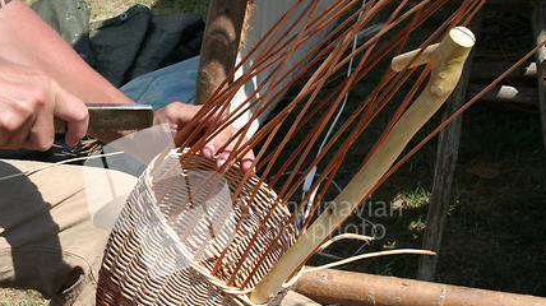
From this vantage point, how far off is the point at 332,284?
52.0 inches
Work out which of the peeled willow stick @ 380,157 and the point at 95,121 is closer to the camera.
the peeled willow stick @ 380,157
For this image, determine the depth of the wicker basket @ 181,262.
38.2 inches
